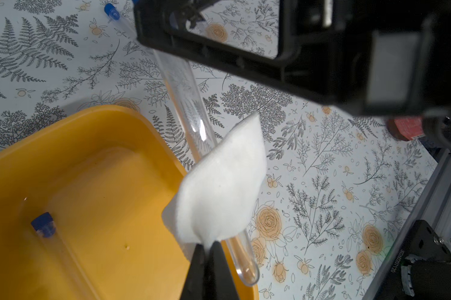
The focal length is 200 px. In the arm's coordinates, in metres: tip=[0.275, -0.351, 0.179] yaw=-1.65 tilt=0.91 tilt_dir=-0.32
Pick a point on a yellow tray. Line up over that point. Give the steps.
Yellow tray: pixel (96, 170)
Where the gripper would land: (165, 237)
Gap right in the picture: about -0.084 m
Gap up in the picture: about 0.067 m
Picture right, in the arm's axes = (cos(yaw), sin(yaw)) = (cos(-1.65), sin(-1.65)) = (-0.079, -0.997)
Picture up, in the arm's axes = (-sin(yaw), cos(yaw)) = (0.997, -0.079)
Move = gap right * picture right + gap up * picture up = -0.084 * (-0.079, -0.997) + 0.067 * (0.997, -0.079) = (0.073, 0.078) m
Target = tip + move = (0.275, -0.351) + (0.073, 0.078) = (0.348, -0.273) m
Distance to move = sqrt(0.073^2 + 0.078^2) = 0.107 m
Already lined up (within 0.02 m)? 0.107 >= 0.02, so no
